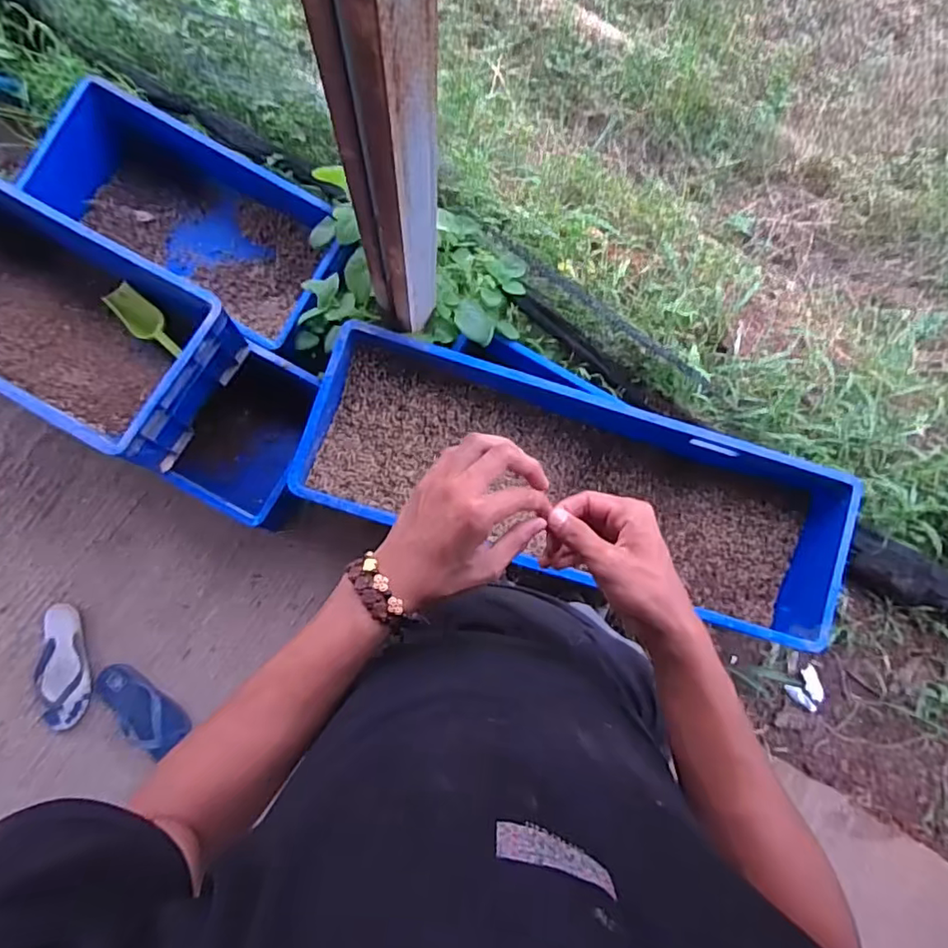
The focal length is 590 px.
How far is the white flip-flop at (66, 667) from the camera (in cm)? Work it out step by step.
Opposite edges: (50, 606), (73, 728)
Real span: about 27.5 cm
Apparent span = sqrt((73 - 50)^2 + (728 - 606)^2) = 124 px
Distance from the camera = focal length * real span / apparent span = 590 * 27.5 / 124 = 130.8 cm
